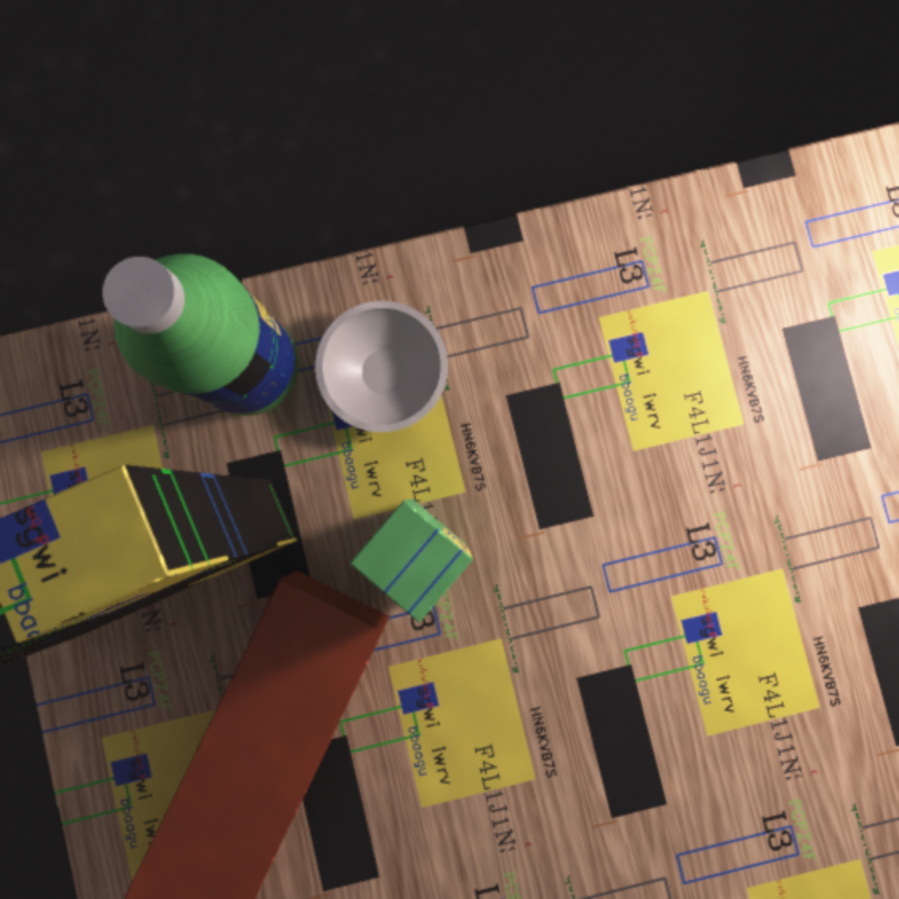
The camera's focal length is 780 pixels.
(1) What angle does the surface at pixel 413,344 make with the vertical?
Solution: 50°
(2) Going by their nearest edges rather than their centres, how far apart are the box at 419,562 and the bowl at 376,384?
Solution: 4.3 centimeters
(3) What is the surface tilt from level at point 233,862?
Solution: 0°
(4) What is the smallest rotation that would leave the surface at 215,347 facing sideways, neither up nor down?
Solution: 30°
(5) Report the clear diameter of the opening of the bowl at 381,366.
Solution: 7.3 centimeters
